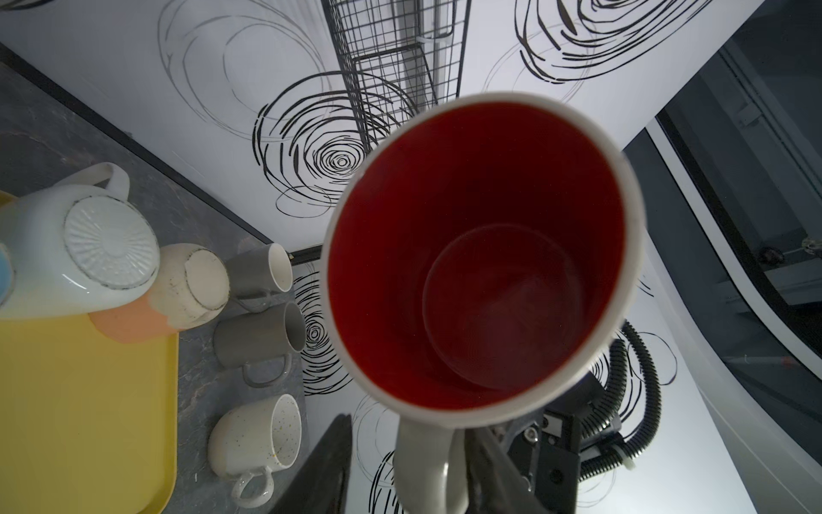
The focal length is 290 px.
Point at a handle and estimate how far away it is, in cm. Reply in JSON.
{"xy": [244, 480], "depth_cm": 37.2}
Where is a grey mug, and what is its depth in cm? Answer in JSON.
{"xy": [255, 338], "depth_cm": 43.6}
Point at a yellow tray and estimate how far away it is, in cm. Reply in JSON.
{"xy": [87, 389], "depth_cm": 26.6}
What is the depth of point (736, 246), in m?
1.51
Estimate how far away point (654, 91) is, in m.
0.56
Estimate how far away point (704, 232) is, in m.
1.68
